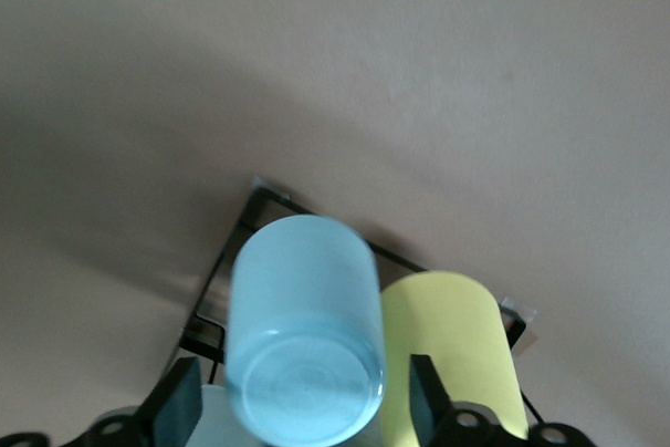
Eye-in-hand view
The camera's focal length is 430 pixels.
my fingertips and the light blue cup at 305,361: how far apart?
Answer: Around 0.9 centimeters.
